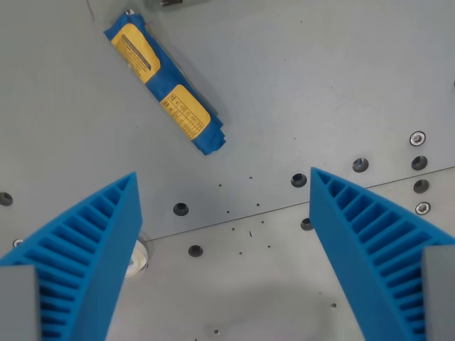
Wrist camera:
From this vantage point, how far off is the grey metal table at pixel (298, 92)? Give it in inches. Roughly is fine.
Approximately 18 in
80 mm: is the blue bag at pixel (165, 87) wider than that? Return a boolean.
False
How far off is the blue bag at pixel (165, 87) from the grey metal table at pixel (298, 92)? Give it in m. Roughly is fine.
Approximately 0.14 m
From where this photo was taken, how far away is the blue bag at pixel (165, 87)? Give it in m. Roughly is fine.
Approximately 0.41 m
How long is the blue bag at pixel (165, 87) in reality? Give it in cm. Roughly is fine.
Approximately 15 cm
